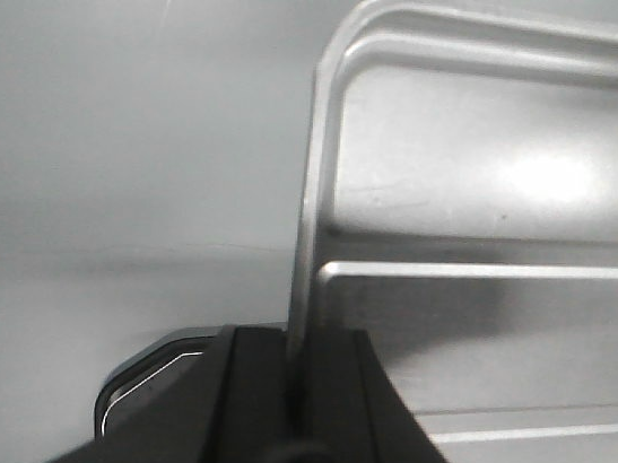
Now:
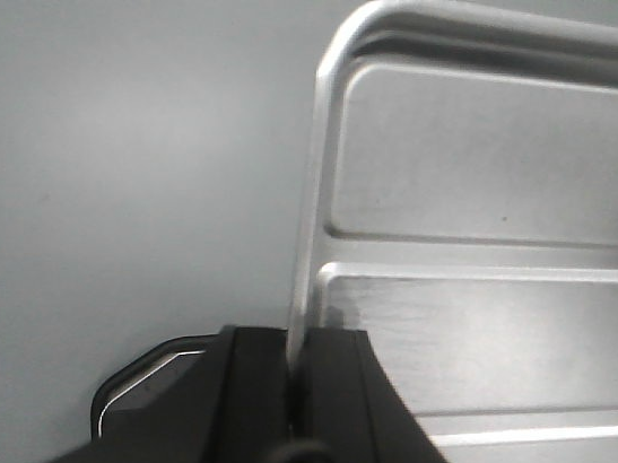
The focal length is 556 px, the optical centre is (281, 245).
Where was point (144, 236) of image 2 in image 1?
[144, 237]
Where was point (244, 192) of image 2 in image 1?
[245, 193]
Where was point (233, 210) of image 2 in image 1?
[234, 211]
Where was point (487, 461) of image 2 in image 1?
out of view
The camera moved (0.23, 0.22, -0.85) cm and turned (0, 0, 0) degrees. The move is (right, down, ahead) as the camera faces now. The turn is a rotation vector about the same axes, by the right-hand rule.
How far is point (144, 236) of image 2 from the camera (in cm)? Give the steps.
In image 1: (144, 237)
Lens distortion: small
With the camera's turn undone = (144, 237) rotated by (0, 0, 0) degrees = (144, 237)
Parallax in y = 237 - 236 = 1 px, too small to triangulate
Estimated depth ≈ 95.6 cm
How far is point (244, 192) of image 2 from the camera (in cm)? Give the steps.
In image 1: (245, 193)
Lens distortion: small
With the camera's turn undone = (245, 193) rotated by (0, 0, 0) degrees = (245, 193)
Parallax in x = 245 - 244 = 1 px, too small to triangulate
Estimated depth ≈ 100.6 cm
